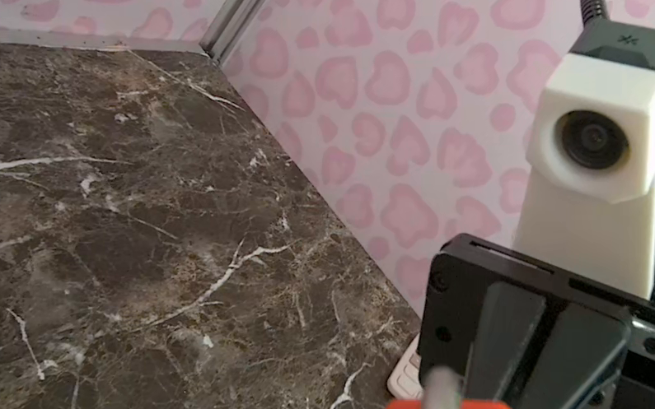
Let me know the depth of point (329, 294).
[A] 1.38 m [B] 0.66 m
[B]
Let me know the depth of point (166, 34).
[A] 1.64 m [B] 0.40 m [C] 3.31 m [D] 0.81 m
[D]
Let me know the depth of point (634, 269).
[A] 0.09 m [B] 0.05 m [C] 0.32 m [D] 0.17 m
[D]
Let me know the depth of point (13, 355).
[A] 0.42 m [B] 0.86 m [C] 0.21 m [D] 1.75 m
[A]
Let me know the depth of point (608, 70).
[A] 0.10 m [B] 0.07 m [C] 0.14 m
[C]
